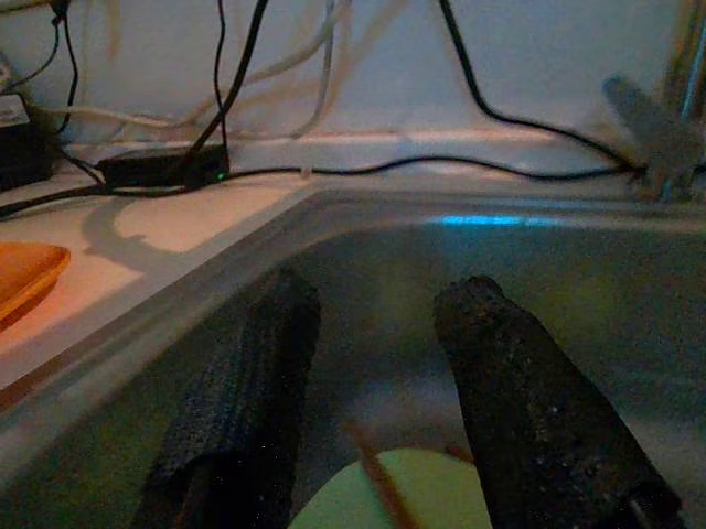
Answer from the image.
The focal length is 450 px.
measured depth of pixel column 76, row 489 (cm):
16.6
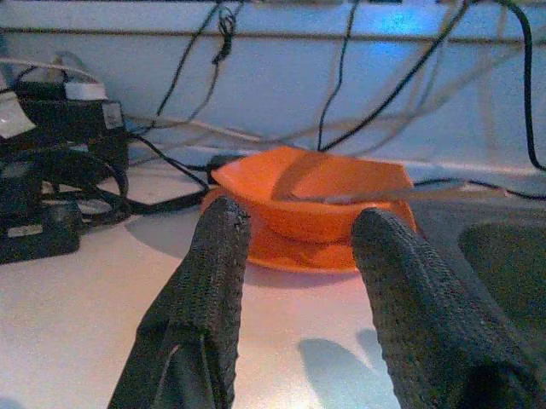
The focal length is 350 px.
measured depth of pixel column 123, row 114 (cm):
50.8
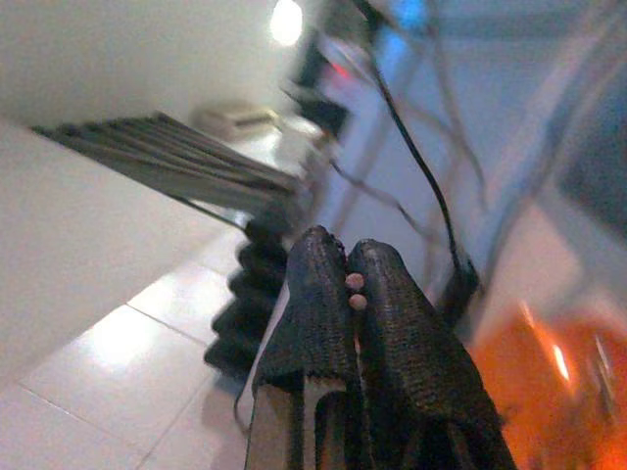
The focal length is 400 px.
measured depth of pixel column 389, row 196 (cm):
51.6
